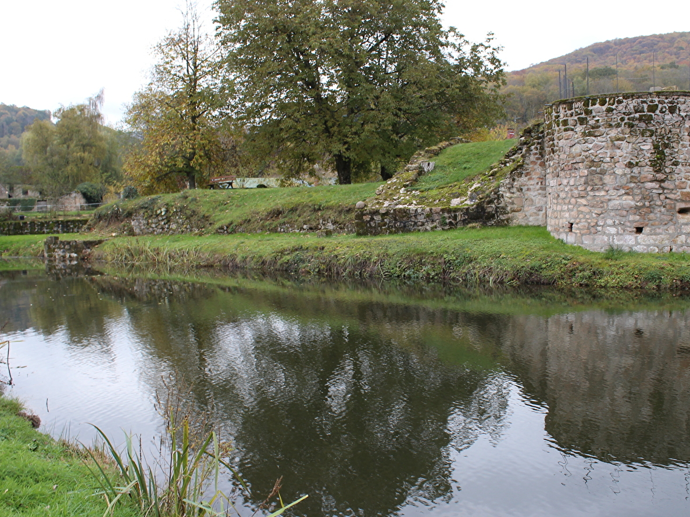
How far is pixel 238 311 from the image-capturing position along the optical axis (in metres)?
12.7

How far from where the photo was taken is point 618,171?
42.5 ft

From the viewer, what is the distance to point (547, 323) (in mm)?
9966

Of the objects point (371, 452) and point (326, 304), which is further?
point (326, 304)

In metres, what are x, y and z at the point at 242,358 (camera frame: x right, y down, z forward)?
(-1.54, 1.50, 8.91)

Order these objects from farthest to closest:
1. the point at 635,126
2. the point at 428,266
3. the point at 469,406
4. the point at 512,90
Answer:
the point at 512,90 → the point at 428,266 → the point at 635,126 → the point at 469,406

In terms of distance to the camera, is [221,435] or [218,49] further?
[218,49]

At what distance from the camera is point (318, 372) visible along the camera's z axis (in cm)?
795

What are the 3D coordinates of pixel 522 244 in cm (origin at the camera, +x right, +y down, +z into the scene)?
(457, -37, 1463)

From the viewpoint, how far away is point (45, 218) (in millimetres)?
35990

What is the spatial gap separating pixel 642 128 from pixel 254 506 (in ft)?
39.2

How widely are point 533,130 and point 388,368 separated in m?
11.1

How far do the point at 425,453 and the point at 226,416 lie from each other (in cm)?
234

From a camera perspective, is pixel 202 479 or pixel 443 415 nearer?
pixel 202 479

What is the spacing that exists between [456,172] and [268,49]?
942 cm

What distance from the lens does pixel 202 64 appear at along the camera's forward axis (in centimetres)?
3034

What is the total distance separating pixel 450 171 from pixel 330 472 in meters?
15.8

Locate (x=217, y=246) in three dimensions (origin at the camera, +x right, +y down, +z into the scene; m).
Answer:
(-4.77, -0.45, 22.33)

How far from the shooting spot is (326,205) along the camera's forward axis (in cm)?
2266

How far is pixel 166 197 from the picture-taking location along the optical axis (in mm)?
28501

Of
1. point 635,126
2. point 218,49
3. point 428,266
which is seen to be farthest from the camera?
point 218,49

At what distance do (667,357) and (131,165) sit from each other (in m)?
29.0

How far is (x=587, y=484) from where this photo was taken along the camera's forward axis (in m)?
4.70
